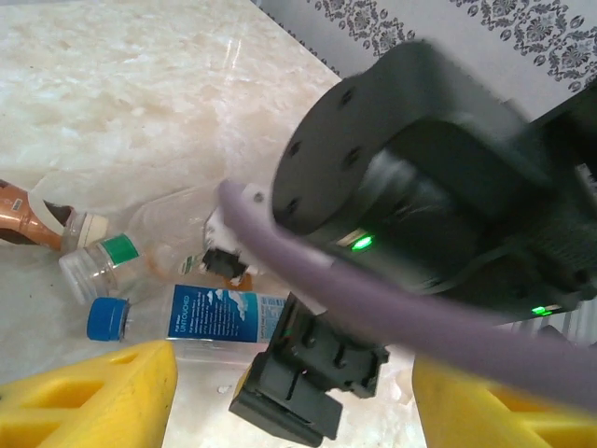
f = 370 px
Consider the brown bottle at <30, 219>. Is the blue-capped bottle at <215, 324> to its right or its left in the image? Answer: Right
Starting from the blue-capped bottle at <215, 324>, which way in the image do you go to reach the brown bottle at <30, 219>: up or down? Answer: Up
